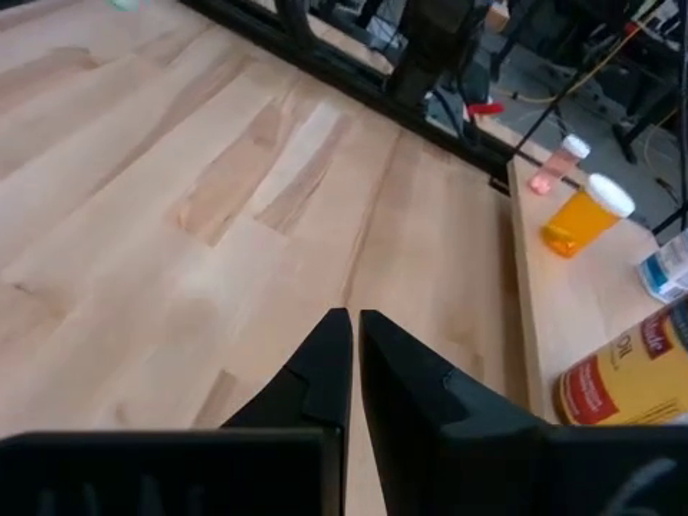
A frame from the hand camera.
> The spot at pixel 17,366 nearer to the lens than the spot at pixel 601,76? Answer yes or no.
Yes
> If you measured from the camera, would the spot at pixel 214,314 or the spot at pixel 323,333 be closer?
spot at pixel 323,333
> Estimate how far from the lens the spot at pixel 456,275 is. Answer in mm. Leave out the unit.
426
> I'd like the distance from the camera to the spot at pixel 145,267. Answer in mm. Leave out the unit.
288
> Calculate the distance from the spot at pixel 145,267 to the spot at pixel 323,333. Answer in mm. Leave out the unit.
231
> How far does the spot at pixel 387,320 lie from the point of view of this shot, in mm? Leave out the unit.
99
